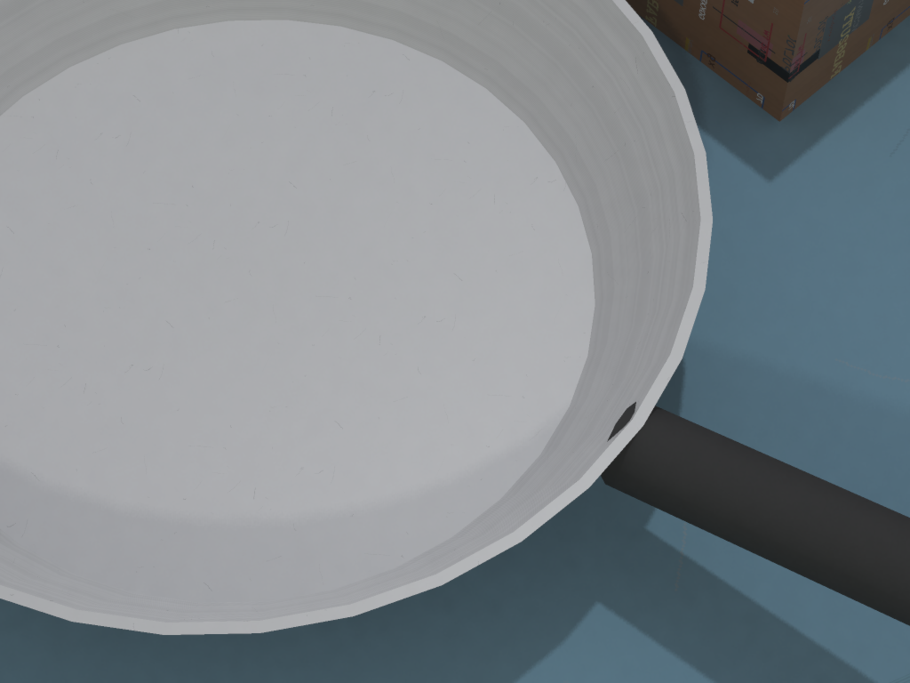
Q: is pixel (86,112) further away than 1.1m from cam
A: no
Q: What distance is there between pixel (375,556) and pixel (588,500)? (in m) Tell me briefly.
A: Straight line: 0.056m.
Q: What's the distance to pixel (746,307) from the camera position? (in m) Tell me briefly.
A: Roughly 0.555m from the viewpoint.
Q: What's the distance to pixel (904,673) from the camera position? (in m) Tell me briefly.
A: Pixel (904,673) sits about 0.499m away.
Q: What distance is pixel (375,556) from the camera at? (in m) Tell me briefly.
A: The depth is 0.511m.
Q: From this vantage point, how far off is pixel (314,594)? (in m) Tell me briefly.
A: It's about 0.502m away.
